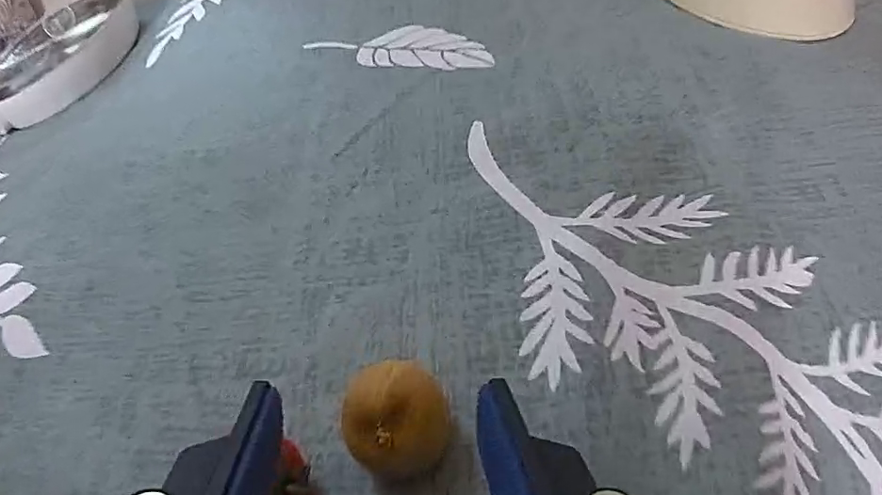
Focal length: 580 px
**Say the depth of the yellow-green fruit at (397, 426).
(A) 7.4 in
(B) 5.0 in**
B

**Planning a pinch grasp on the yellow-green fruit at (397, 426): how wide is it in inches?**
1.0 in

